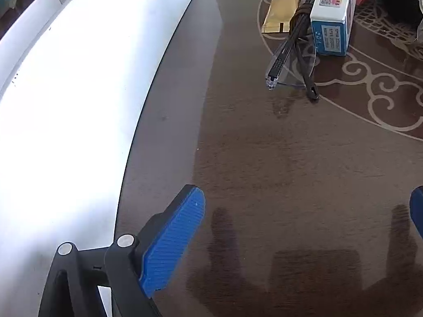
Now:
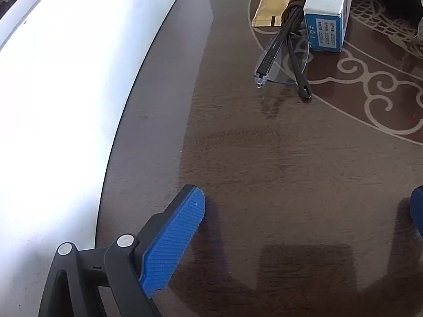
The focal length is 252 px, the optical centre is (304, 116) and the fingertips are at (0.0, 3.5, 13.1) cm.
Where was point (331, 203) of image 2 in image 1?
[337, 195]
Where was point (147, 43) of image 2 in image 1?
[162, 48]
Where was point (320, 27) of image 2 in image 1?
[326, 33]
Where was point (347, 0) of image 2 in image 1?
[350, 7]
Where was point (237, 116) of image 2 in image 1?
[250, 116]
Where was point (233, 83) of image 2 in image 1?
[245, 86]
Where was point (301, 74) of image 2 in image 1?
[309, 77]
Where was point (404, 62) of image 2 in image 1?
[405, 63]
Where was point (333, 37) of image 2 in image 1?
[338, 42]
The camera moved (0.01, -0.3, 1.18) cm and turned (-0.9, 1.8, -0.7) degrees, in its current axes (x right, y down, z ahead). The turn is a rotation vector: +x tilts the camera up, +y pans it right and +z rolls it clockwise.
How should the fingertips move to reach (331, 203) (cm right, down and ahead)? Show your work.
Match in image 1: (337, 195)
Lens distortion: too large to triangulate
Estimated depth ~ 11.4 cm
Right of the camera ~ 1.3 cm
Down from the camera ~ 4.1 cm
From the fingertips = (right, down, depth) - fingertips = (1.3, 4.1, 11.4) - (0.0, 3.5, 13.1) = (1.3, 0.6, -1.7) cm
Between the fingers? yes
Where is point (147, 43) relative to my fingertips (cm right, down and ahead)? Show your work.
Match in image 1: (162, 48)
Lens distortion: too large to triangulate
Estimated depth ~ 17.7 cm
Right of the camera ~ -13.3 cm
Down from the camera ~ -6.3 cm
From the fingertips = (right, down, depth) - fingertips = (-13.3, -6.3, 17.7) - (0.0, 3.5, 13.1) = (-13.3, -9.8, 4.6) cm
Between the fingers? no
